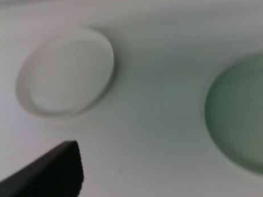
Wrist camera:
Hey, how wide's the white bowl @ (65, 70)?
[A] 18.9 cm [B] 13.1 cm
A
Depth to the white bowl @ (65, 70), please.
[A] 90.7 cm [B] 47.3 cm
B
